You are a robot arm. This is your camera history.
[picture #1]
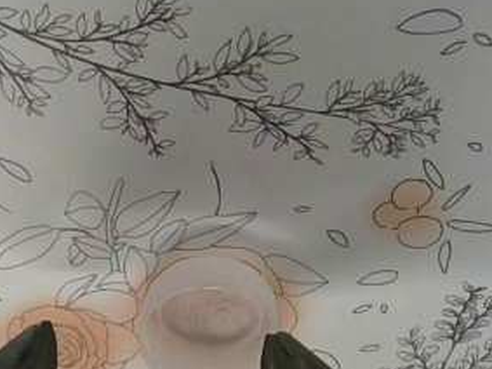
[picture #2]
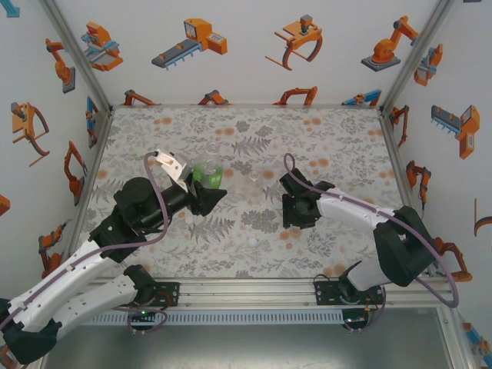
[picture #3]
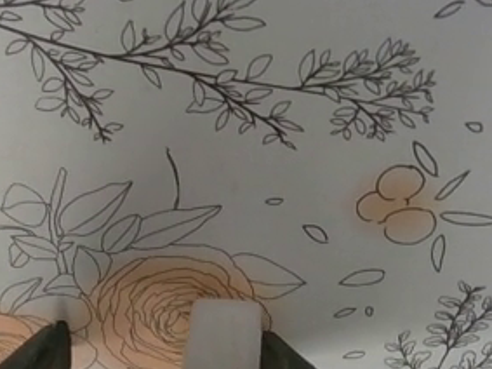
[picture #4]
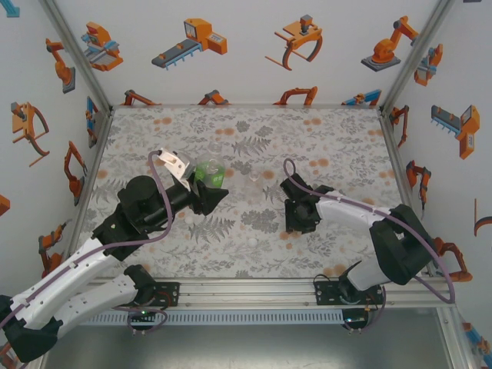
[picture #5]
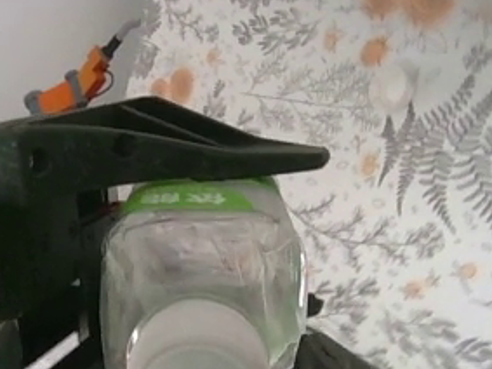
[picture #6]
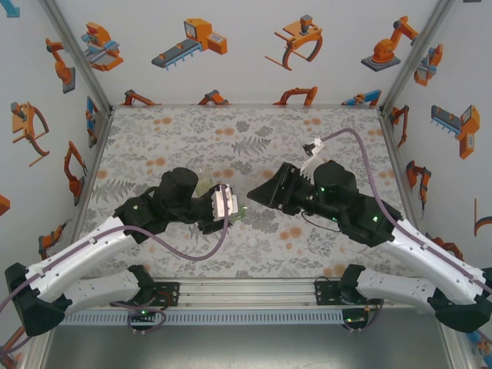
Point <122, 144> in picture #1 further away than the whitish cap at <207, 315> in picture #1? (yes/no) no
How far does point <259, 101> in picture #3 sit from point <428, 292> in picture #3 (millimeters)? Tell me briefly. 55 mm
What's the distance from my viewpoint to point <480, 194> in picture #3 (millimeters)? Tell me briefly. 131 mm or so.
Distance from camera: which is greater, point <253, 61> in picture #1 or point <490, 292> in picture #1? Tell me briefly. The more distant is point <490, 292> in picture #1.
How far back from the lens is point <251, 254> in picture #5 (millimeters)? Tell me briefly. 172 mm, roughly.
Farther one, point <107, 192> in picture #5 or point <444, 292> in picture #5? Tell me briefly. It's point <444, 292> in picture #5.
